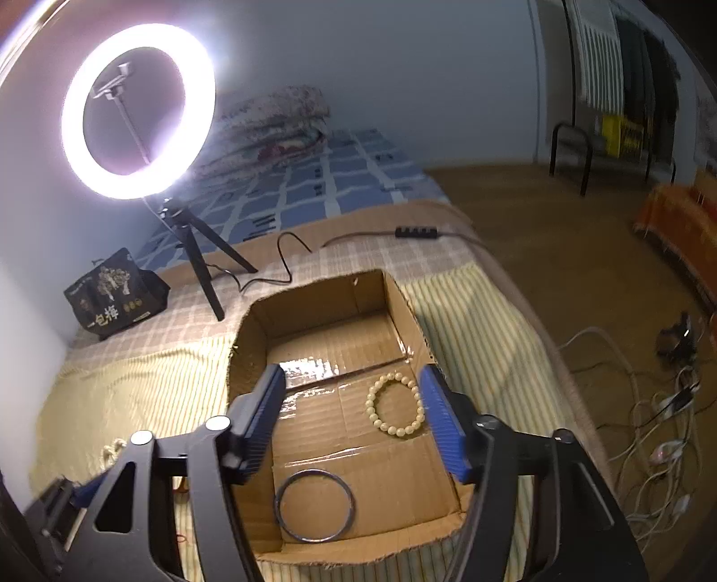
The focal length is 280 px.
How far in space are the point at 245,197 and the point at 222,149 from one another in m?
0.315

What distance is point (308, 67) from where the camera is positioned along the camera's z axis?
1.054m

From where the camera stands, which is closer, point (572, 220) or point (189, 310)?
point (189, 310)

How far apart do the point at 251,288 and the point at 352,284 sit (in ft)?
0.680

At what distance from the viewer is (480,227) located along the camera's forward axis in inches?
40.39

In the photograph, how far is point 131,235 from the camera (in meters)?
0.746

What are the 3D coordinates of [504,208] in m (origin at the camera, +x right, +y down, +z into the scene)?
(0.704, -0.411, 1.093)

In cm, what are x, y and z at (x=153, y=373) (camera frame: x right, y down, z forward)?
(-30.2, 11.5, 32.6)

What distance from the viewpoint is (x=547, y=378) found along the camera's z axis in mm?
223

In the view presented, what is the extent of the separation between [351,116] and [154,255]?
3.970ft

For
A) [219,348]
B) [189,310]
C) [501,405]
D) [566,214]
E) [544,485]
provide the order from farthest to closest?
[566,214] → [189,310] → [219,348] → [501,405] → [544,485]

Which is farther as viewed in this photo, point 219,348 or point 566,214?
point 566,214

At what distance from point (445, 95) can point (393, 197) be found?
1201 millimetres

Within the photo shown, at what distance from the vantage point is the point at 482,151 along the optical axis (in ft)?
4.756

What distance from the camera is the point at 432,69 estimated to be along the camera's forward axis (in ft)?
3.585

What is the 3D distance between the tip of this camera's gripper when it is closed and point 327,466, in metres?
0.141

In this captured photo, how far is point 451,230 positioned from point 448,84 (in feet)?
4.501

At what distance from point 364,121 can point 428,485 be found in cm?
159.7

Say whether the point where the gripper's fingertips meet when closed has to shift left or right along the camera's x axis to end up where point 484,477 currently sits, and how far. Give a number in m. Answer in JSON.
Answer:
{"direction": "right", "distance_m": 0.031}

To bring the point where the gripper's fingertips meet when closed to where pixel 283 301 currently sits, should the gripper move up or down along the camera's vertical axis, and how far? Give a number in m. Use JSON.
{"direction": "up", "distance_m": 0.032}

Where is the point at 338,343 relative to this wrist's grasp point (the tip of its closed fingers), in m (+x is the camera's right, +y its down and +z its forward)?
(-0.018, 0.015, 0.177)

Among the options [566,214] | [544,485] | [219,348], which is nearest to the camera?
[544,485]

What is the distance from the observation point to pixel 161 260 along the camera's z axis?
2.091 feet

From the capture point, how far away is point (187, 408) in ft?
0.919

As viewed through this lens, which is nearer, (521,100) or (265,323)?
(265,323)

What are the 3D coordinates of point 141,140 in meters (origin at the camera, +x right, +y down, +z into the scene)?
(-0.280, -0.209, 0.239)

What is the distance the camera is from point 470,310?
0.301 meters
